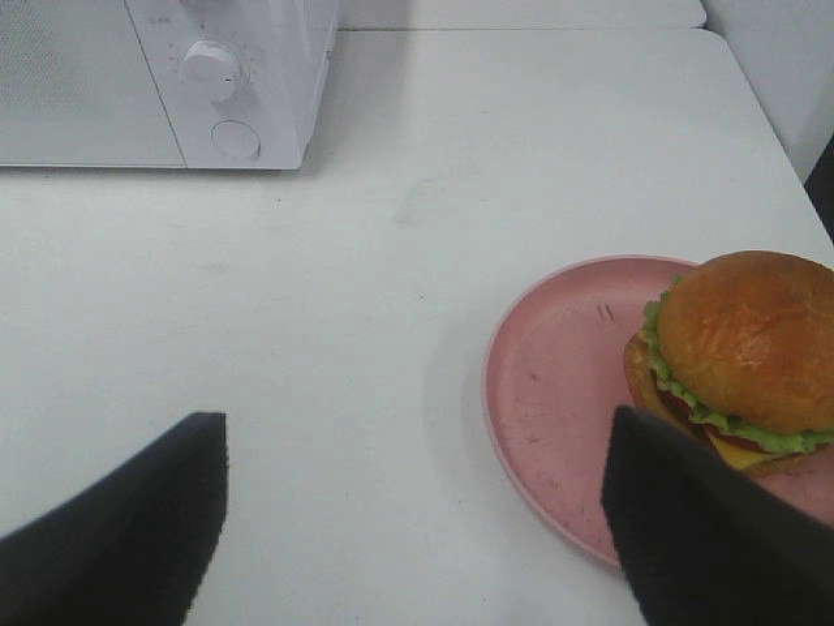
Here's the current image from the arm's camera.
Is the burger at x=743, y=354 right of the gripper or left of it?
right
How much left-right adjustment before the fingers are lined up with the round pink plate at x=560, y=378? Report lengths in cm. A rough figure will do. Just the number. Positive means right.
9
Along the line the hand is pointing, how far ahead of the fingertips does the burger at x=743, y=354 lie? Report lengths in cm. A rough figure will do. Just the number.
17
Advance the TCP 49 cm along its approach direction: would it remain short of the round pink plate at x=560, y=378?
no
